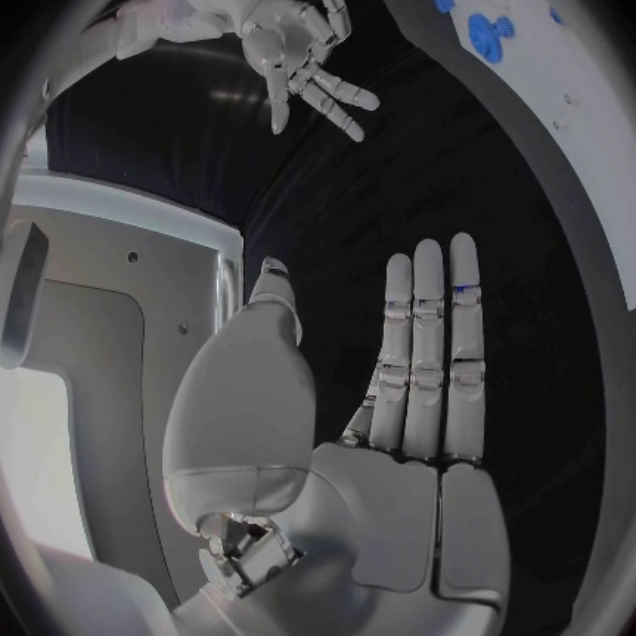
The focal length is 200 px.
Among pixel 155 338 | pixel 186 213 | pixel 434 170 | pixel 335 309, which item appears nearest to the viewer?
pixel 434 170

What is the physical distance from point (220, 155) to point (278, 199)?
1.473 feet

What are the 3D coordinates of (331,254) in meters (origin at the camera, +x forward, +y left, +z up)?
(0.809, -0.053, 0.211)

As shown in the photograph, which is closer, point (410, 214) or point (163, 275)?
point (410, 214)

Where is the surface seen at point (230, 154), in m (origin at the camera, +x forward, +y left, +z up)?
(1.052, 0.560, 0.830)

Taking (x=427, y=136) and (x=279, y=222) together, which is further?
(x=279, y=222)

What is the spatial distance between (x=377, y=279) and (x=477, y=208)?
1.182 feet

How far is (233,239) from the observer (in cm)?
153.5

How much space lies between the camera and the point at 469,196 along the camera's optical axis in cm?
42.6

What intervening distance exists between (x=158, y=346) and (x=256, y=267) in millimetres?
765

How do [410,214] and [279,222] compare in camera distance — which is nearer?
[410,214]

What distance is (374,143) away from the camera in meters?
0.696

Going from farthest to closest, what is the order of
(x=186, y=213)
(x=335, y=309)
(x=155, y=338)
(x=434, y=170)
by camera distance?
(x=186, y=213)
(x=155, y=338)
(x=335, y=309)
(x=434, y=170)

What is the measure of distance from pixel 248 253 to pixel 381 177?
3.647 feet

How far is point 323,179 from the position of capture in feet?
2.964

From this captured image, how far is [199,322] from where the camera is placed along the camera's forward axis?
1231 millimetres

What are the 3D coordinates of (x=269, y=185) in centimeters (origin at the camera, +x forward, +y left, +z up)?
(134.0, 36.5, 78.4)

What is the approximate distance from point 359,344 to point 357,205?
432mm

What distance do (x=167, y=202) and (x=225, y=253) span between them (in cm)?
54.7

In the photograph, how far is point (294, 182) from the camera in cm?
110.0

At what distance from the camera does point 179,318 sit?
3.728 ft

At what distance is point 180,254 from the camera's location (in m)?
1.215

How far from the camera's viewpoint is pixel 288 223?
1084 mm
